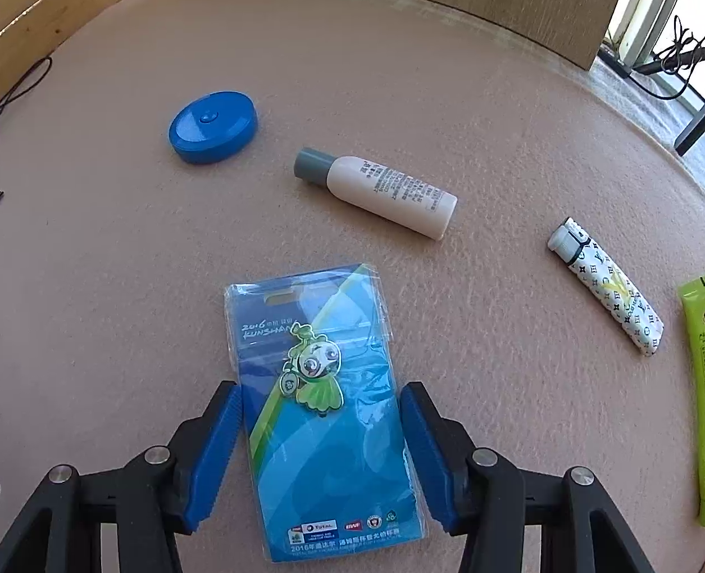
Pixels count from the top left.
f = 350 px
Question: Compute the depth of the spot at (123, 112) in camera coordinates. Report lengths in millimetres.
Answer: 188 mm

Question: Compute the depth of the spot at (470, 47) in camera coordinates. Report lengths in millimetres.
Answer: 213 mm

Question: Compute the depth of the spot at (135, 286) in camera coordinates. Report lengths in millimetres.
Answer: 140 mm

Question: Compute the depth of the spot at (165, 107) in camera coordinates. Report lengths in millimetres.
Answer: 186 mm

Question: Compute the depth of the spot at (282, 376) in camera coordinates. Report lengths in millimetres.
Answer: 117 mm

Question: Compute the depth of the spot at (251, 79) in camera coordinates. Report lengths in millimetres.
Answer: 193 mm

